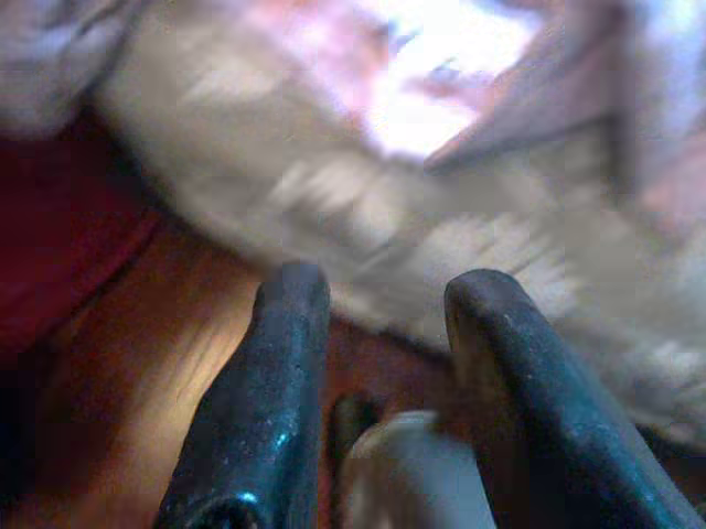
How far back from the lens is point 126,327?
65.9 centimeters
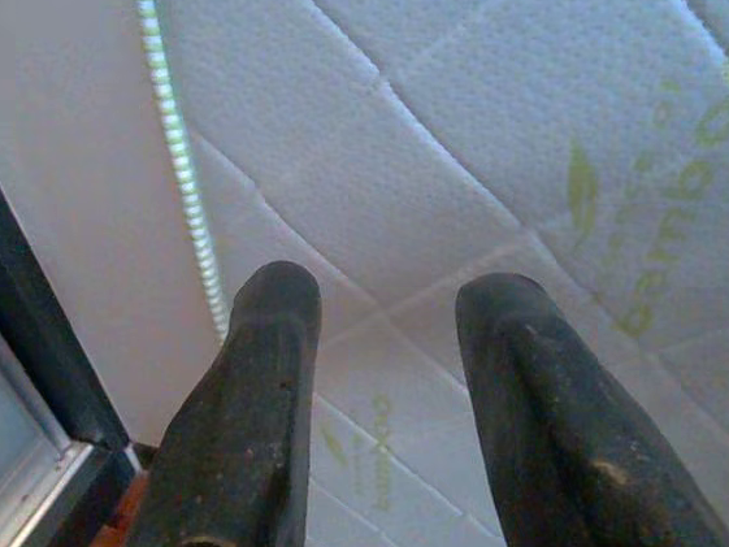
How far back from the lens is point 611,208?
22.7 centimeters
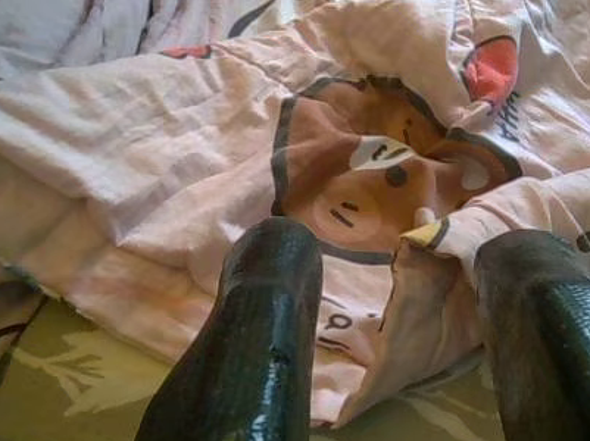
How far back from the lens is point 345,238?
39.8 centimeters
